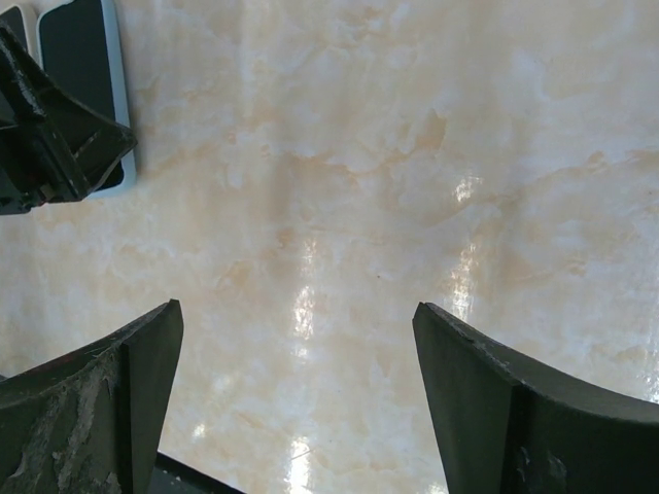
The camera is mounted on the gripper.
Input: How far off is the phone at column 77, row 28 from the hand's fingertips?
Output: 0.324m
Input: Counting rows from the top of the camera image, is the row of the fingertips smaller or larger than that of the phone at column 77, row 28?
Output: larger
